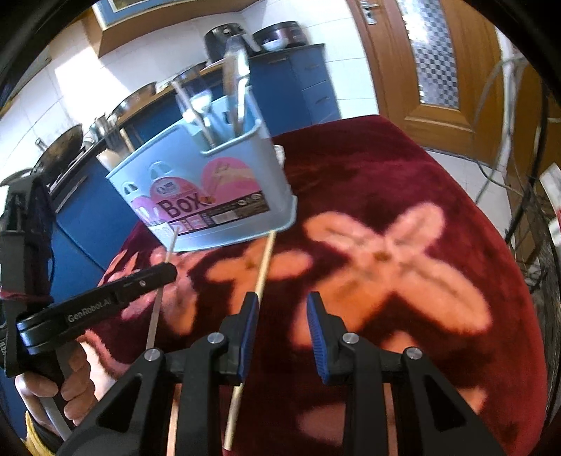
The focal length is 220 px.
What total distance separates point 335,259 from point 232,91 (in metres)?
0.184

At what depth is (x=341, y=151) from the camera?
0.974 ft

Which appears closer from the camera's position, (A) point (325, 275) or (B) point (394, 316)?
(B) point (394, 316)

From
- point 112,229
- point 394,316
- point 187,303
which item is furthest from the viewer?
point 112,229

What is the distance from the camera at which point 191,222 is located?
0.738 ft

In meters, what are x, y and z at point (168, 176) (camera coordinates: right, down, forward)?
(-0.107, -0.064, 0.177)

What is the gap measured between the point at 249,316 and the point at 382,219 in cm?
15.5

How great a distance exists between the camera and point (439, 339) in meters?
0.097

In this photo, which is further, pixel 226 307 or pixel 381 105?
pixel 381 105

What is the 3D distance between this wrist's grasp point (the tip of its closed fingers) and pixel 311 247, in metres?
0.076

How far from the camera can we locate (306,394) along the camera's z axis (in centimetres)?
10.8

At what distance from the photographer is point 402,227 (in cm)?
17.2

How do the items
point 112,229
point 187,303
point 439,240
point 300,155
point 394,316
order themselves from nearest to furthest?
point 394,316 < point 439,240 < point 187,303 < point 300,155 < point 112,229

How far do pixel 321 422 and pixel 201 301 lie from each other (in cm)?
14.7

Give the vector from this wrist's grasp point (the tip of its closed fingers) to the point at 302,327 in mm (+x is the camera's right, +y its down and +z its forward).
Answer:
(13, 21, 12)

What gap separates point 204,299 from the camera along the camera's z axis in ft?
0.619

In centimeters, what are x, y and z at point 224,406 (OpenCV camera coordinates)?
(-3.9, 11.3, 11.4)

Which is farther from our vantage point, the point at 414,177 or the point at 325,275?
the point at 414,177

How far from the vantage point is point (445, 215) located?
0.161 m

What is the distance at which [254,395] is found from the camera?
0.117 m

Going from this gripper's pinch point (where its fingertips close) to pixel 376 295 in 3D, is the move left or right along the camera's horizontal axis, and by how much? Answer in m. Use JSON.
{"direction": "right", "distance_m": 0.065}

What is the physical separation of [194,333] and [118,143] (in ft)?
0.852

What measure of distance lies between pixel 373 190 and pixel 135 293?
245 millimetres

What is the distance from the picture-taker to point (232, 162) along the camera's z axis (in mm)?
172

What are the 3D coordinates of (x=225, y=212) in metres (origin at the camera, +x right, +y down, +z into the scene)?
(-0.056, -0.032, 0.211)

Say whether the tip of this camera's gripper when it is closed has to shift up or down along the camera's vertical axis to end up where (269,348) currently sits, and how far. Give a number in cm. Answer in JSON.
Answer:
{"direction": "down", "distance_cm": 3.7}

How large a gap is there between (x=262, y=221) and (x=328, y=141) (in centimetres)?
21.4
